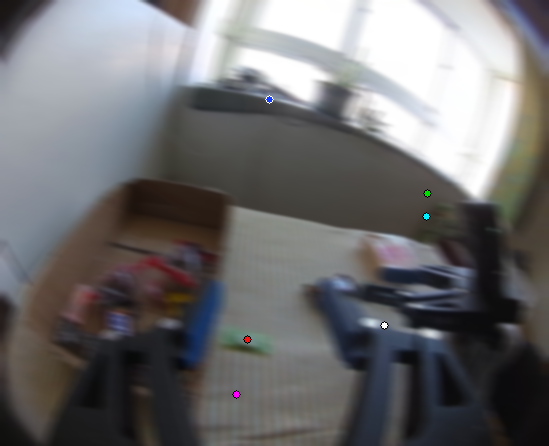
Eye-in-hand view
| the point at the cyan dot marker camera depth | 34 inches |
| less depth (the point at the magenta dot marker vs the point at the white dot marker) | the point at the white dot marker |
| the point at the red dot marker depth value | 8 inches |
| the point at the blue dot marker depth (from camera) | 22 inches |
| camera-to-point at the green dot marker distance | 30 inches |
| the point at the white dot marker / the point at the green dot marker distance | 39 inches |
